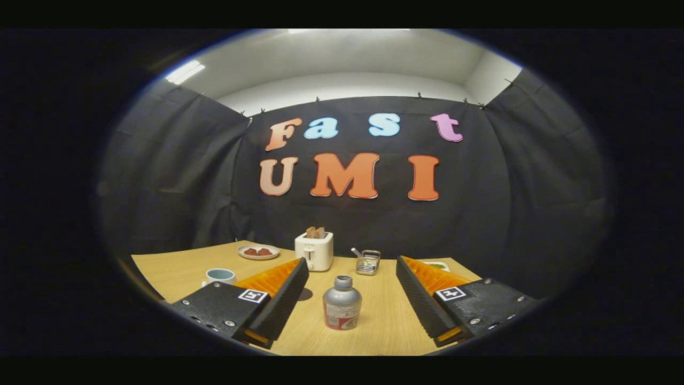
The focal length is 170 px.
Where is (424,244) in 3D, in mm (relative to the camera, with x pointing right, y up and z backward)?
(403, -269, -835)

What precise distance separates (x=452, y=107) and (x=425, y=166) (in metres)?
0.54

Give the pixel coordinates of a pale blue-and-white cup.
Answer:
[219,276]

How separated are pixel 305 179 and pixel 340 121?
1.500ft

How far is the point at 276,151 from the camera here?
1044 millimetres

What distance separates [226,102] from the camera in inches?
55.74

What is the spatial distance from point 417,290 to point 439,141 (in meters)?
0.99

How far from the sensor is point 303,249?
60.0 centimetres

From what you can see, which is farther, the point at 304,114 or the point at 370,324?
the point at 304,114

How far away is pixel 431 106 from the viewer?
850 mm

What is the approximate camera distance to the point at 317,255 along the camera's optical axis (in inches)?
23.79

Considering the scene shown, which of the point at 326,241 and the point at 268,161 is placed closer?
the point at 326,241

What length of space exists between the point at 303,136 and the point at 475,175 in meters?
1.06

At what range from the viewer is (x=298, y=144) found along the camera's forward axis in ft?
3.31

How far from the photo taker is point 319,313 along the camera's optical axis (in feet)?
1.15

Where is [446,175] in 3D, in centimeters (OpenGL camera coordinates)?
(53.0, 15.0, -82.6)

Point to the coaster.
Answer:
(305, 293)

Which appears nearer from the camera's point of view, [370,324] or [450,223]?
[370,324]

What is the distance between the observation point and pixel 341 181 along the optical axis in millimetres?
939

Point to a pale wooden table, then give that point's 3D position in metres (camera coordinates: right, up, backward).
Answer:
(385, 326), at (0.086, -0.335, -0.292)

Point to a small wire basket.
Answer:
[368,262]
